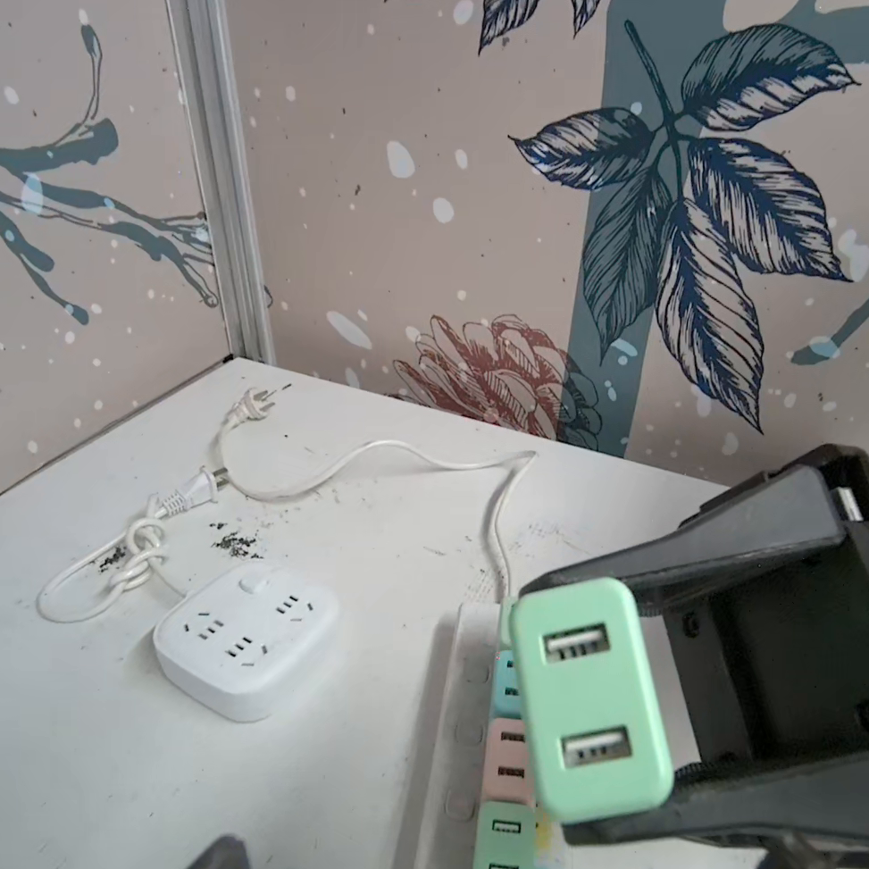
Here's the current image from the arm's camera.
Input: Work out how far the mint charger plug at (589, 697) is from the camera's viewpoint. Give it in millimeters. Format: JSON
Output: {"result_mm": 113}
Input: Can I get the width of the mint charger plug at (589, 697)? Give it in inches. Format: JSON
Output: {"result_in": 1.0}
